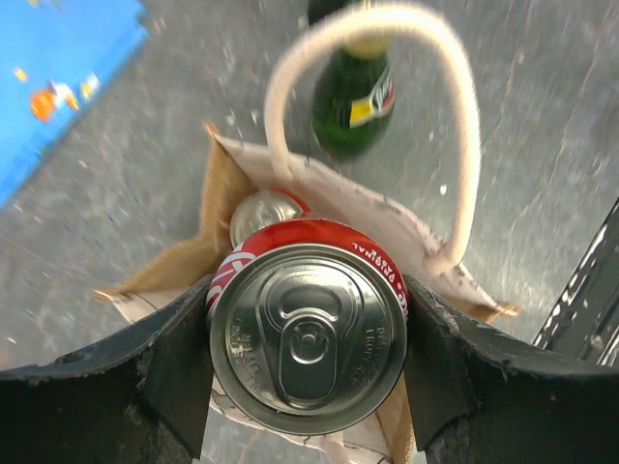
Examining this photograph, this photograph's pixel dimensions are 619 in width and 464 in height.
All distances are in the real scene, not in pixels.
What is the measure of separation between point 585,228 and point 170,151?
0.420 m

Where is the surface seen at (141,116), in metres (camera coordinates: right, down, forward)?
(-0.179, -0.118, 0.386)

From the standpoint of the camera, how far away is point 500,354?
7.3 cm

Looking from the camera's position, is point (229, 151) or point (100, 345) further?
point (229, 151)

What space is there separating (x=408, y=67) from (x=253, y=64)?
0.520 feet

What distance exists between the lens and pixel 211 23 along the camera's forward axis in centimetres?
39.1

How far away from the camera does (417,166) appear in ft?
1.232

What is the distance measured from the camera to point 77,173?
1.257ft

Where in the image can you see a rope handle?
[466, 145]

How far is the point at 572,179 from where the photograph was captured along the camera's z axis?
371 mm

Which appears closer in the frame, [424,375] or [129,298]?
[424,375]

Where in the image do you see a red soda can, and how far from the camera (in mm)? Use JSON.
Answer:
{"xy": [308, 324], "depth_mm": 108}

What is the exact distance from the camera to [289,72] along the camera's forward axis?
16.5 centimetres

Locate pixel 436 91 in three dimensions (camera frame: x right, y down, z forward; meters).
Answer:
(0.123, -0.142, 0.380)

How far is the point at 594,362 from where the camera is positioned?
35.5 centimetres

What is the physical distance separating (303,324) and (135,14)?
0.422 m

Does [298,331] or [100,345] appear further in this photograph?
[298,331]

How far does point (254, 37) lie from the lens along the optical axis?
0.389 metres

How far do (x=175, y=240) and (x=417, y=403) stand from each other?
1.043 ft
